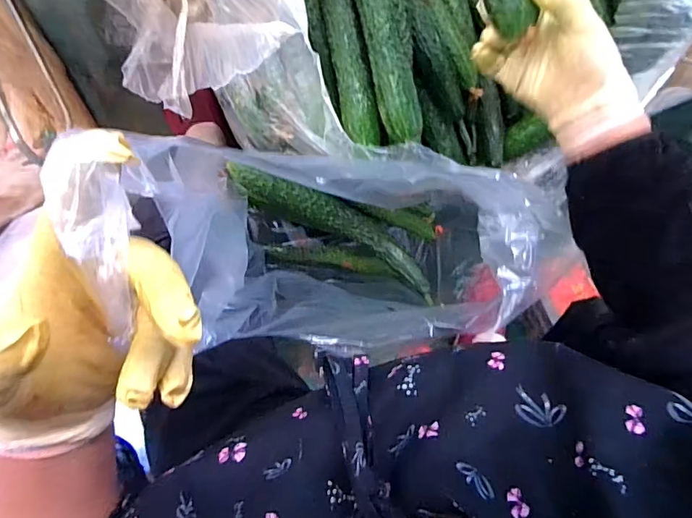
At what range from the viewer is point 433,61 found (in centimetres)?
52.2

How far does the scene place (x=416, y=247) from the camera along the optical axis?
0.66 metres

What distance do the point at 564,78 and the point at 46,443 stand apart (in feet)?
1.43

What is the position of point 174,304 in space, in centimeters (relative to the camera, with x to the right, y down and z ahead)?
(-7.4, 2.0, 19.6)

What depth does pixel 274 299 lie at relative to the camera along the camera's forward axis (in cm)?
42.3

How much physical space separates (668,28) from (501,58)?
20.3 cm

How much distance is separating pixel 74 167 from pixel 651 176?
38.3cm

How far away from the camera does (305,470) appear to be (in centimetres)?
25.1

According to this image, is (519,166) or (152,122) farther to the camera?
(152,122)

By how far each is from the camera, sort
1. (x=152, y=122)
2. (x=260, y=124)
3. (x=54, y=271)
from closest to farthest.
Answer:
(x=54, y=271) < (x=260, y=124) < (x=152, y=122)

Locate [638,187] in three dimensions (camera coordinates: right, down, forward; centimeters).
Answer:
(23.0, -5.6, 35.4)

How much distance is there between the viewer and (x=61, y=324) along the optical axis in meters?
0.21

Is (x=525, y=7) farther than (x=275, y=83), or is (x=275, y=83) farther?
(x=275, y=83)

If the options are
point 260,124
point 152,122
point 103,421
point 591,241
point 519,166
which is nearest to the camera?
point 103,421

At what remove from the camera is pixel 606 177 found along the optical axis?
372mm

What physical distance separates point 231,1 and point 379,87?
7.07 inches

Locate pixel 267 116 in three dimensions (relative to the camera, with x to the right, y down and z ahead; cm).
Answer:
(-9.0, -16.4, 51.5)

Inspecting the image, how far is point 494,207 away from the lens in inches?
18.83

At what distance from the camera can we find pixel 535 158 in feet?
1.91

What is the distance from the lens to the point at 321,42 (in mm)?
499

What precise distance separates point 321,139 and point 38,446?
0.36 m

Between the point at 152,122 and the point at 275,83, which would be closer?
the point at 275,83

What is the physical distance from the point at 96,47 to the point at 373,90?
0.54 metres
